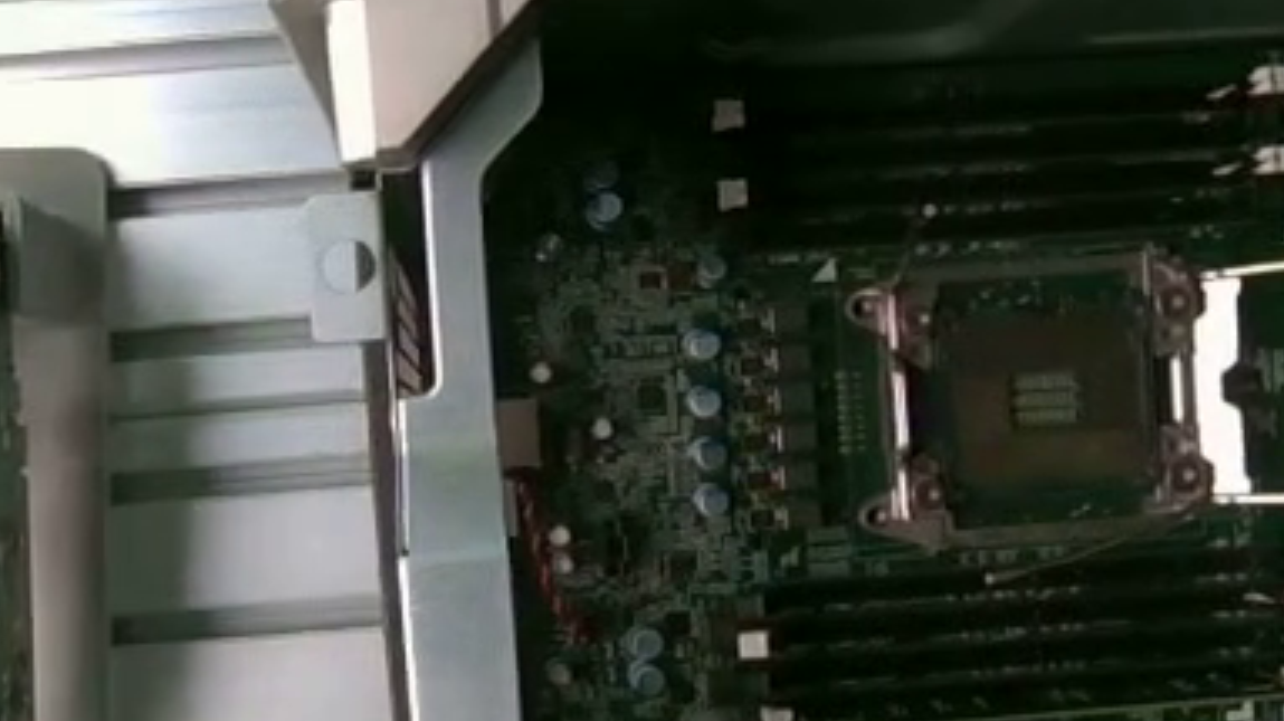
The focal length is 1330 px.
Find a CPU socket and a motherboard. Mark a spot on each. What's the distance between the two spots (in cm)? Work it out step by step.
CPU socket: pixel (1034, 387), depth ≈ 35.2 cm
Motherboard: pixel (1034, 464), depth ≈ 35.2 cm
Gap across the image ≈ 2.1 cm
Depth gap = 35.2 - 35.2 = 0.0 cm
Distance = √(gap across the image² + depth gap²) = √(2.1² + 0.0²) = 2.1 cm
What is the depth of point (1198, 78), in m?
0.349
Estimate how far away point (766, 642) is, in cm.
33.6
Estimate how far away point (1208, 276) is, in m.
0.345
